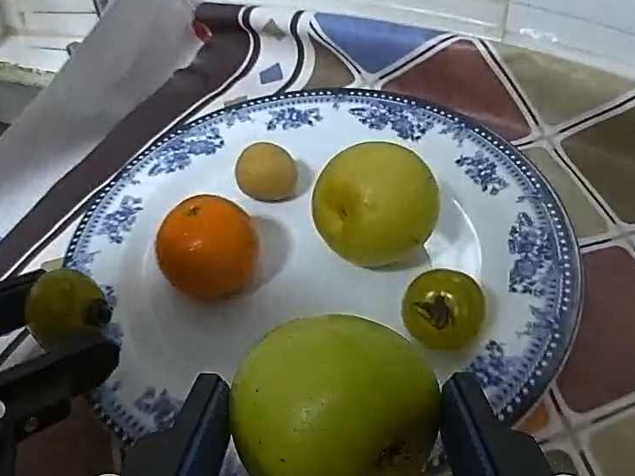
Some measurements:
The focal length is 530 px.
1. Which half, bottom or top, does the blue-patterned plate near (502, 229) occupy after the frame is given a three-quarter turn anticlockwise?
Bottom
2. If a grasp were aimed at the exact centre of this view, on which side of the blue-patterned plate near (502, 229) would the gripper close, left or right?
Left
